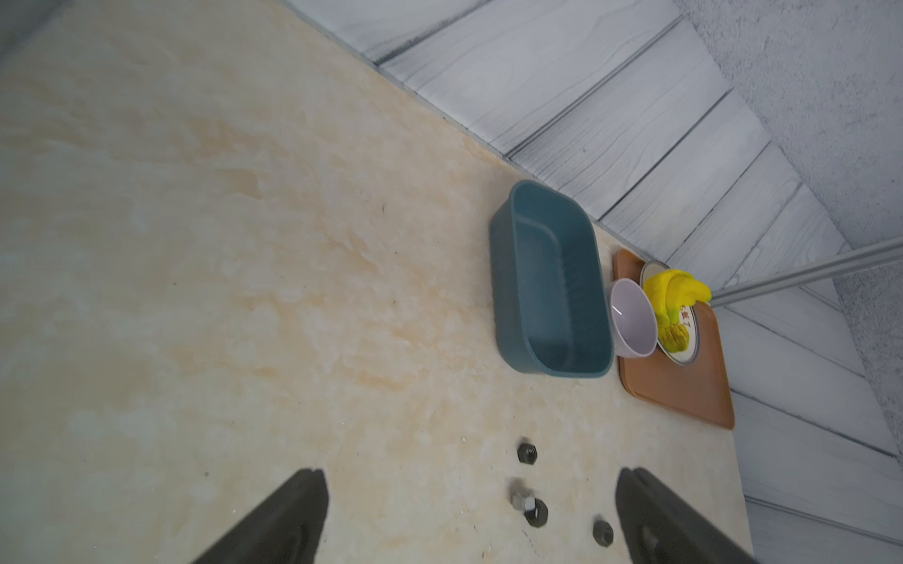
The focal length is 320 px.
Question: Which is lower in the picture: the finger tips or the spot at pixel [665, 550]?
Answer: The spot at pixel [665, 550].

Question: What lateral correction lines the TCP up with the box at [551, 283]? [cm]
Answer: Right by 14.1 centimetres.

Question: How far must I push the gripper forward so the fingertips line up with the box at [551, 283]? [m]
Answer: 0.385 metres.

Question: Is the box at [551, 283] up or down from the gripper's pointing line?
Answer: Down.

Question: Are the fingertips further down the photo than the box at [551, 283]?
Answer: Yes.

